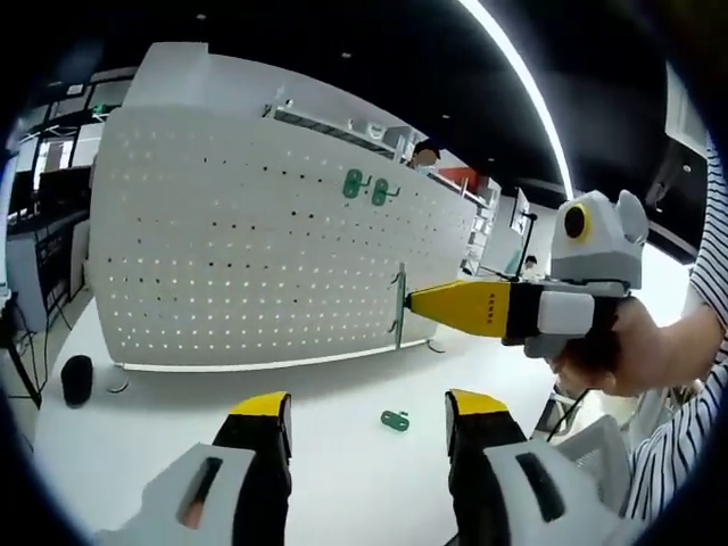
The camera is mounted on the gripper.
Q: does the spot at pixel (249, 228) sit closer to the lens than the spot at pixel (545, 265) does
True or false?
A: True.
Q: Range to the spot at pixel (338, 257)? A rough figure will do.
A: ~37 cm.
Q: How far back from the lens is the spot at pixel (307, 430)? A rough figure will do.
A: ~27 cm.
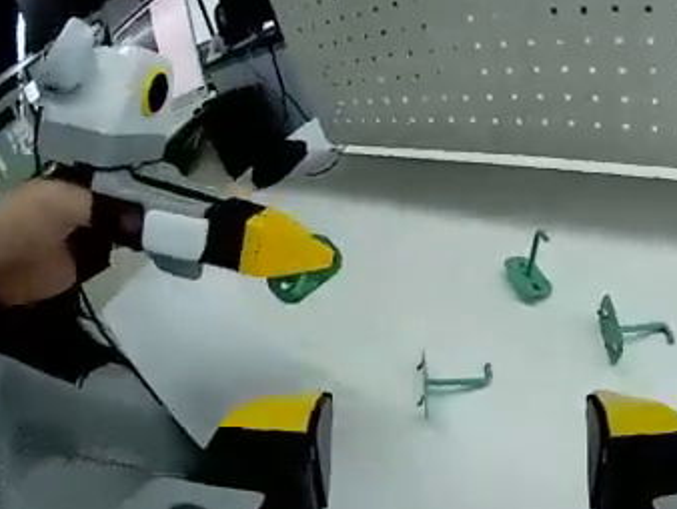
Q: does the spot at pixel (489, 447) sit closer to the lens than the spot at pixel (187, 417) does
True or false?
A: True.
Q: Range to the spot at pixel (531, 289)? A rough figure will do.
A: ~27 cm.
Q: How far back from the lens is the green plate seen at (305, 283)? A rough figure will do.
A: ~22 cm.
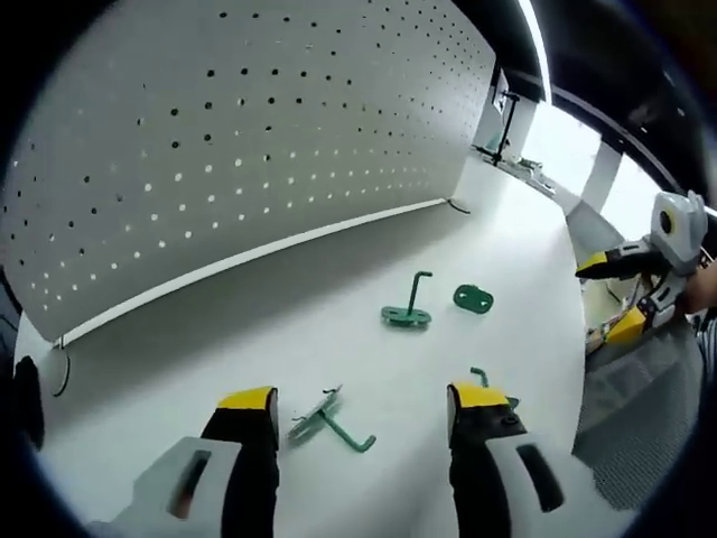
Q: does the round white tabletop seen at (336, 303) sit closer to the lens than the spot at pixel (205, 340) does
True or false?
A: False.
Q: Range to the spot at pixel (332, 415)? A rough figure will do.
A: ~13 cm.
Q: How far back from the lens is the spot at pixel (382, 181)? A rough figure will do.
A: ~30 cm.
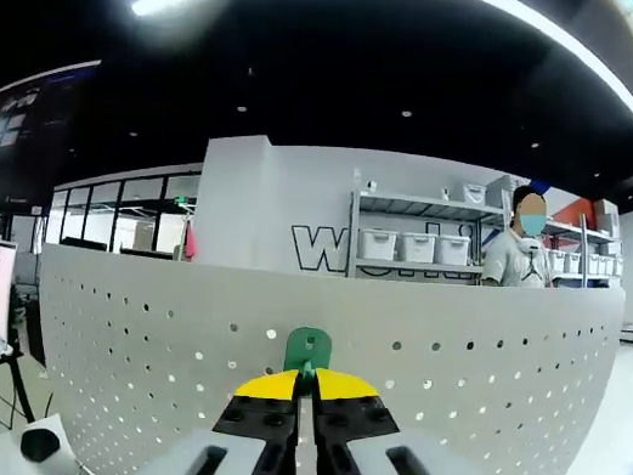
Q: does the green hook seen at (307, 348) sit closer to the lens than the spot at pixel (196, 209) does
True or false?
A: True.
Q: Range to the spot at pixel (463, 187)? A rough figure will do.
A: ~224 cm.
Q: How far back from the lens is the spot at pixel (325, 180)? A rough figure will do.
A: ~273 cm.
